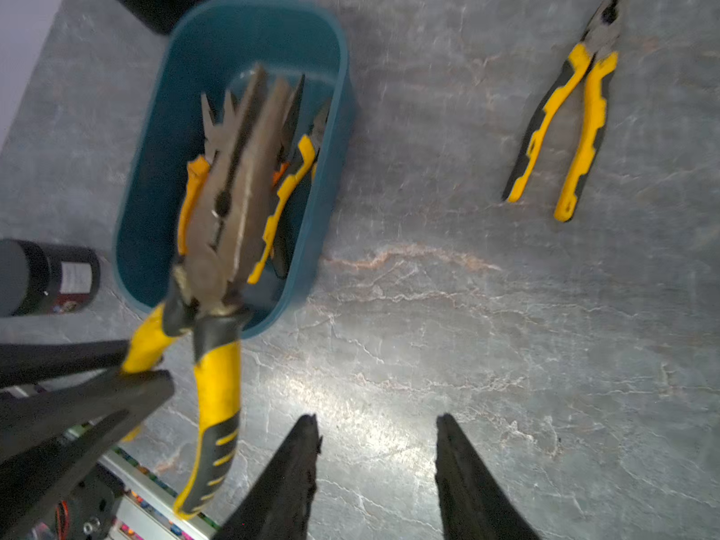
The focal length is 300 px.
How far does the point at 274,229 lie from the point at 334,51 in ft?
0.480

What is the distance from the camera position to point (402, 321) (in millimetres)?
258

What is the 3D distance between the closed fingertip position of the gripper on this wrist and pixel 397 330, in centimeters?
16.5

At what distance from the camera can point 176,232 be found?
27.2 centimetres

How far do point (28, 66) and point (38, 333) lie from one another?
312 millimetres

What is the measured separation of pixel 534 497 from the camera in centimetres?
22.6

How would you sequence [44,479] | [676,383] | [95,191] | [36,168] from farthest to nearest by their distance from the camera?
1. [36,168]
2. [95,191]
3. [676,383]
4. [44,479]

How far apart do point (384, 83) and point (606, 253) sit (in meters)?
0.230

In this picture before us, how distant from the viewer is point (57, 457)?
0.112m

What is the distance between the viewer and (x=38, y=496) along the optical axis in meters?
0.103

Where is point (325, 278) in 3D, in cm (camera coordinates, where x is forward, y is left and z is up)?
(27.8, 3.1, -0.6)

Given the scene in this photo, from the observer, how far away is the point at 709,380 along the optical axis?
20.4 cm

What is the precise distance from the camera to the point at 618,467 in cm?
21.4

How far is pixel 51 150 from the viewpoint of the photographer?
14.77 inches

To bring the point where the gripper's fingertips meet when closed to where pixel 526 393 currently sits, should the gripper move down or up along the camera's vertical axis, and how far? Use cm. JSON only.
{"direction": "down", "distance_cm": 4.1}

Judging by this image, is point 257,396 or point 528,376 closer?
point 528,376

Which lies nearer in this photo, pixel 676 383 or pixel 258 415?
pixel 676 383

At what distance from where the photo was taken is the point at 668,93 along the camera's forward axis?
0.222 m

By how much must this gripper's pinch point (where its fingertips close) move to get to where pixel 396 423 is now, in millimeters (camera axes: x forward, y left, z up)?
(158, -27, -71)

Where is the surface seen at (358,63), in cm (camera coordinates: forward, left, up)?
(28.5, 0.1, 18.4)

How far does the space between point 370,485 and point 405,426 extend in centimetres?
5.5

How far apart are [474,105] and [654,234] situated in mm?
168

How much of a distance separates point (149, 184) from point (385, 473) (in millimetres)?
297

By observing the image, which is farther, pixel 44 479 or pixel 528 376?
pixel 528 376

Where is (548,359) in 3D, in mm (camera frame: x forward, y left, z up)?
(230, -146, -64)

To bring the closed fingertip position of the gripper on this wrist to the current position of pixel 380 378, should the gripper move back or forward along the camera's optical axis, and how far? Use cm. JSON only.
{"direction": "forward", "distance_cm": 16.4}

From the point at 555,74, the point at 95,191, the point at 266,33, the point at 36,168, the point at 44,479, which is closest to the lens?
the point at 44,479
